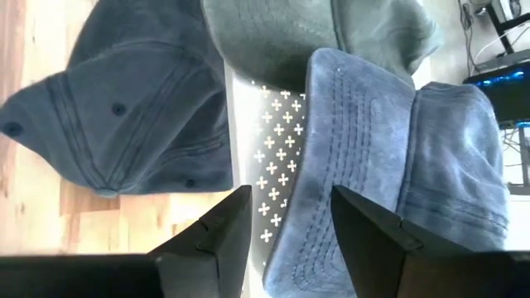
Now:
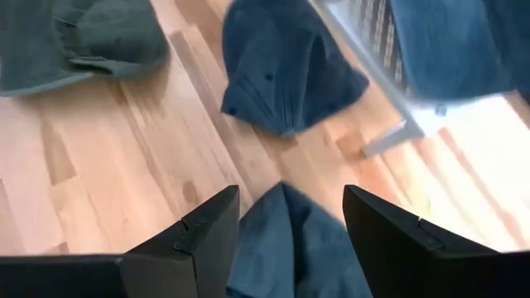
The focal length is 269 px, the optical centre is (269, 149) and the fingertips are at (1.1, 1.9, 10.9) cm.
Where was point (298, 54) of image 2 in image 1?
[183, 99]
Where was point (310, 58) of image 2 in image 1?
[196, 111]
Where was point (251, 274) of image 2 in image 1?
out of view
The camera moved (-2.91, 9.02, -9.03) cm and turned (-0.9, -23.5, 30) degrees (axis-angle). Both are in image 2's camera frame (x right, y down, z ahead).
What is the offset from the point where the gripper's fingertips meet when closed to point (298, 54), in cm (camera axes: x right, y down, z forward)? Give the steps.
In image 1: (183, 99)
Lens distortion: small
Without the rotation = (183, 99) rotated by (0.9, 23.5, -30) degrees = (278, 117)
Disparity in y = 117 - 54 = 63 px
Pixels from centre = 117 - 149 = -32 px
Depth = (focal length · move down - pixels from centre · move ahead) / disparity = (269 · 9.02 - (-32) · (-9.03)) / 63 = (2426.38 - 288.96) / 63 = 2137.42 / 63 = 33.9 cm
Right of the camera = (x - centre x) · depth / focal length = (298 - 269) · 33.9 / 269 = 3.7 cm
Down from the camera = (y - centre y) · depth / focal length = (54 - 149) · 33.9 / 269 = -12.0 cm
From the fingertips = (right, down, depth) - fingertips = (3.7, -12.0, 33.9) - (1.1, 1.9, 10.9) = (2.6, -13.9, 23.0) cm
Would the fingertips close on that exact spot? no
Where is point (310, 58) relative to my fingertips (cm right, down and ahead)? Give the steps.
In image 1: (196, 111)
Lens distortion: small
Without the rotation = (196, 111) rotated by (0.9, 23.5, -30) degrees = (293, 121)
Disparity in y = 121 - 58 = 63 px
Pixels from centre = 121 - 149 = -28 px
Depth = (focal length · move down - pixels from centre · move ahead) / disparity = (269 · 9.02 - (-28) · (-9.03)) / 63 = (2426.38 - 252.84) / 63 = 2173.54 / 63 = 34.5 cm
Right of the camera = (x - centre x) · depth / focal length = (310 - 269) · 34.5 / 269 = 5.3 cm
Down from the camera = (y - centre y) · depth / focal length = (58 - 149) · 34.5 / 269 = -11.7 cm
From the fingertips = (right, down, depth) - fingertips = (5.3, -11.7, 34.5) - (1.1, 1.9, 10.9) = (4.2, -13.6, 23.6) cm
Would the fingertips close on that exact spot? no
